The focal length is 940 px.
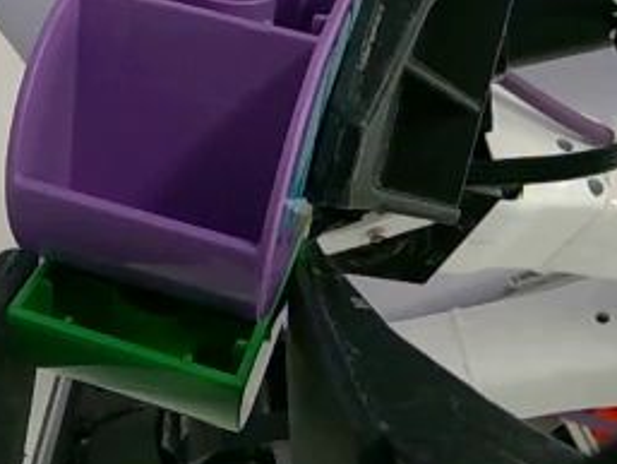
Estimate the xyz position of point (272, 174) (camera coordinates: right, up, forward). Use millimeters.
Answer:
(-4, 7, 108)

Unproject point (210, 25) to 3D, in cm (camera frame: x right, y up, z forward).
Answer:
(-1.1, 2.3, 10.2)

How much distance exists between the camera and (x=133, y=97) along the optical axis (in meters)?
0.11

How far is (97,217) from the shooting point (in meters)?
0.10

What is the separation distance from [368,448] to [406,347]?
0.03 meters

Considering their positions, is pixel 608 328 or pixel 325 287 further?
pixel 608 328

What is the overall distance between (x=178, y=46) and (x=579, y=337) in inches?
15.98

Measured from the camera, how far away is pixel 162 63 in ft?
0.34

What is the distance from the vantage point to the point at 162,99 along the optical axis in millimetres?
106

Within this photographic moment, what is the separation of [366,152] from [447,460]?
0.200 feet

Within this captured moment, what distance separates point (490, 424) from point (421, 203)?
0.348 feet

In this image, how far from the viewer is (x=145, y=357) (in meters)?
0.11

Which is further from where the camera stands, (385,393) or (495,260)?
(495,260)

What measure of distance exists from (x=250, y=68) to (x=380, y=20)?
3.7 centimetres

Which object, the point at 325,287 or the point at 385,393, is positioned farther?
the point at 325,287

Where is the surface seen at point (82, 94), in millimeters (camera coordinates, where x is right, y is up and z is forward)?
(-27, 16, 108)

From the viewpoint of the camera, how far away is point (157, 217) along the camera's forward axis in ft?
0.33

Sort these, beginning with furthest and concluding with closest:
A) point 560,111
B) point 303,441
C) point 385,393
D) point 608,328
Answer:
point 608,328 → point 560,111 → point 303,441 → point 385,393

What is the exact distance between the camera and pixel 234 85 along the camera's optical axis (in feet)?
0.34

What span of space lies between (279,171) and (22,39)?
65.4 cm

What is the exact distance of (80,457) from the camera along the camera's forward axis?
20.83 inches

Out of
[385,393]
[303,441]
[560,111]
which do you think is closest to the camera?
[385,393]

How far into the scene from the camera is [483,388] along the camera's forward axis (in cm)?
47.9
